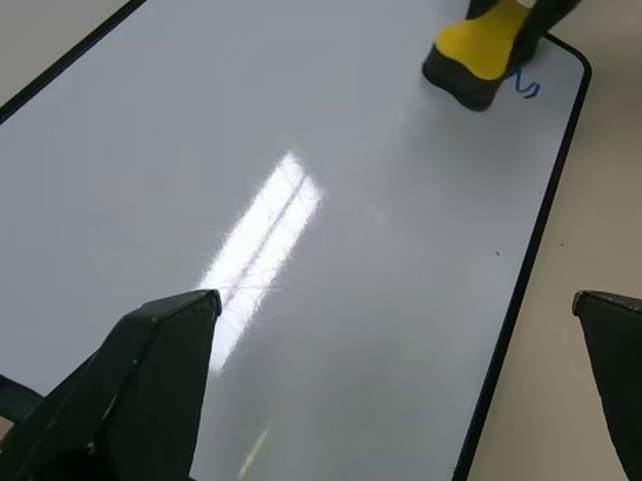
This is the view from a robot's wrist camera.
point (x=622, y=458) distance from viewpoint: 0.082 m
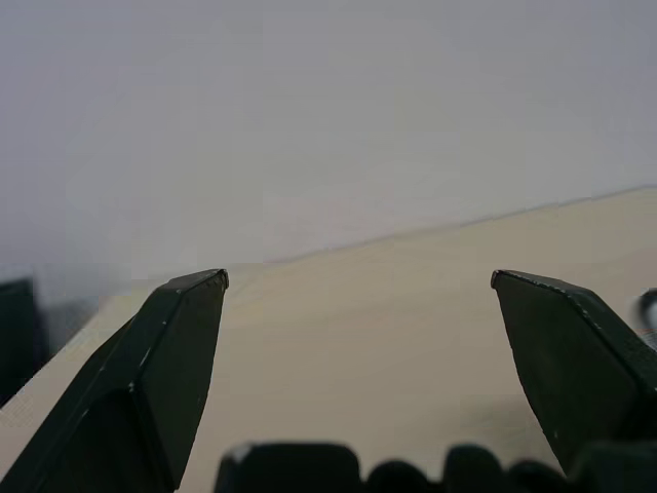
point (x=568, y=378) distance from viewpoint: 0.074 m
